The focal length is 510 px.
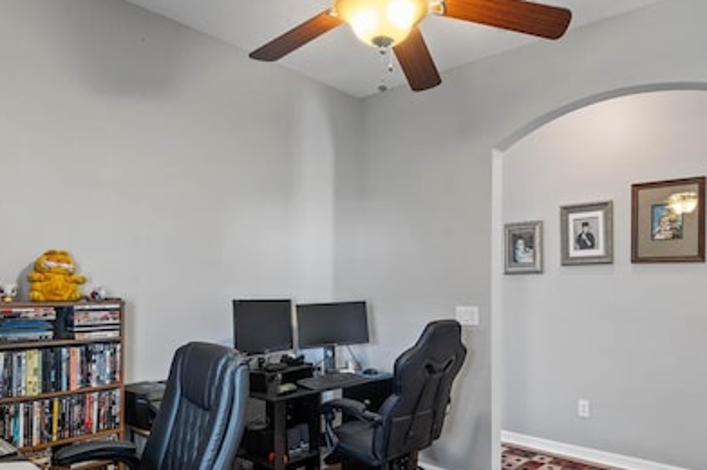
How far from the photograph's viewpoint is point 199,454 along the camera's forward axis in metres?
1.71

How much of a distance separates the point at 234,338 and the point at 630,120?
3213mm

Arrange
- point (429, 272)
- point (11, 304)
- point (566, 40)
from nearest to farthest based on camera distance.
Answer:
point (11, 304)
point (566, 40)
point (429, 272)

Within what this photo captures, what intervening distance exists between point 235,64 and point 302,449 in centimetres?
252

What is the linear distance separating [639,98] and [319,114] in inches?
95.3

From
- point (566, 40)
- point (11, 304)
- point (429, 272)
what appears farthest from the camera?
point (429, 272)

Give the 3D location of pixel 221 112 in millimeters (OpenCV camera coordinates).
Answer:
(-829, -782, 3546)

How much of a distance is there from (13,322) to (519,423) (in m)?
3.56

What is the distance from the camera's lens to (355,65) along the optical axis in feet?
12.3

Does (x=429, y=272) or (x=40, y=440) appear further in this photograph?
(x=429, y=272)

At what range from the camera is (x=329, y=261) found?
4.12 m

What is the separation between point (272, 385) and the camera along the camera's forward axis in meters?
2.89

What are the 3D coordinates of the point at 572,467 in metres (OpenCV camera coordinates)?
(1.65, 1.75, 3.50)

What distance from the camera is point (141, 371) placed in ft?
10.0

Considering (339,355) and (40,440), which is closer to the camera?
(40,440)

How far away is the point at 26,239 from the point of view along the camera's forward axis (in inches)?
108

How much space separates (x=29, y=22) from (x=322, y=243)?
7.00ft

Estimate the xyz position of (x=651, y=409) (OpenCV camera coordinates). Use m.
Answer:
(2.15, 1.26, 3.31)

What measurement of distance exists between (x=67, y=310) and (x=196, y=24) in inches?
72.5

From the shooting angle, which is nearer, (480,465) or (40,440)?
(40,440)

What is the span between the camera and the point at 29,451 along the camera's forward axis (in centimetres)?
247

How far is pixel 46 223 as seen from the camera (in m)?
2.80

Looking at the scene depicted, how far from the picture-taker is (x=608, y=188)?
3704mm
